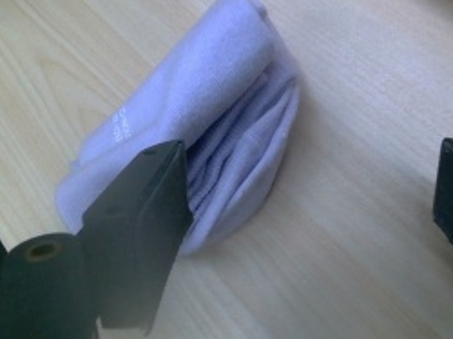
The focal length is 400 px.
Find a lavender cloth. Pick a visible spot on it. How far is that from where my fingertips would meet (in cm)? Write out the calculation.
Where the fingertips would meet: at (307, 163), depth ~ 11.2 cm
Lavender cloth: at (214, 100), depth ~ 11.4 cm
Forward = object depth - fingertip depth = 11.4 - 11.2 = 0.2 cm
Right of the fingertips ~ -2.7 cm
Down from the fingertips ~ -1.8 cm
Distance = sqrt(forward**2 + right**2 + down**2) = sqrt(0.2**2 + (-2.7)**2 + (-1.8)**2) = 3.3 cm
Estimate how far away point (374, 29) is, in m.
0.14
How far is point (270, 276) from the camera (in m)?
0.14
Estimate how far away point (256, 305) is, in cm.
13.9
